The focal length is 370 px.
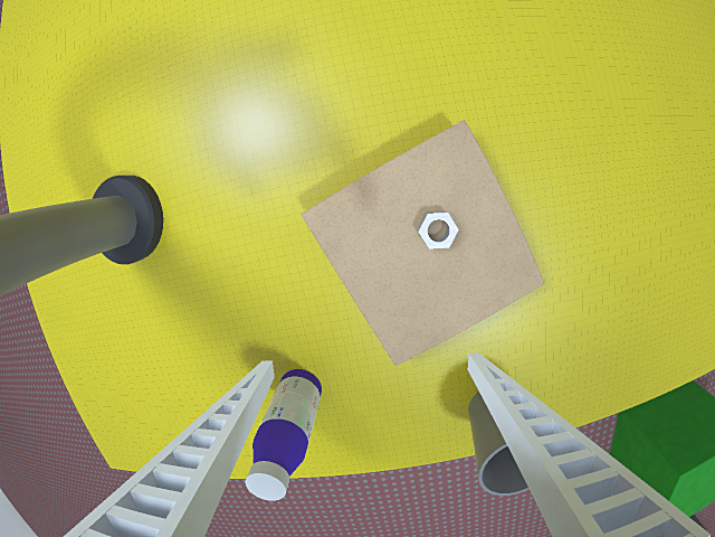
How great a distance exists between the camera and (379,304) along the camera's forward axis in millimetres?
288

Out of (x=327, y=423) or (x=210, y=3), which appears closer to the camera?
(x=210, y=3)

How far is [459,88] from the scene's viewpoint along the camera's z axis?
0.281m

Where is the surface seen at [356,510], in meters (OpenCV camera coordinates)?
(-0.003, 1.221, 1.569)

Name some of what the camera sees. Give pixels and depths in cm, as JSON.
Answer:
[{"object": "bottle", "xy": [284, 434], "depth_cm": 25.5}, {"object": "cup", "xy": [486, 444], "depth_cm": 26.9}, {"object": "box", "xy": [399, 262], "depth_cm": 27.9}, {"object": "nut", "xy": [446, 237], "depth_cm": 26.2}]

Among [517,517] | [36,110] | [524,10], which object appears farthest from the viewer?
[517,517]

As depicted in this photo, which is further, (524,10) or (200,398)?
(200,398)

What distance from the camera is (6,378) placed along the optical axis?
1.580m

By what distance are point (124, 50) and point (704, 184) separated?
658mm

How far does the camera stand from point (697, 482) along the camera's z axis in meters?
0.857

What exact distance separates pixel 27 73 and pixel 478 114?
1.786 ft

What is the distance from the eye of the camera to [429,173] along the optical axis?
0.262 metres

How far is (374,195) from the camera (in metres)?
0.268

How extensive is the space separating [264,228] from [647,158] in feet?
1.282

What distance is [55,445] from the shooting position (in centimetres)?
167.5

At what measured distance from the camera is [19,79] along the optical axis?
0.941 ft

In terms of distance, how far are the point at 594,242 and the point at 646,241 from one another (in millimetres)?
72

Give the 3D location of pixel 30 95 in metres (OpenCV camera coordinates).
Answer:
(-0.413, -0.218, 0.293)
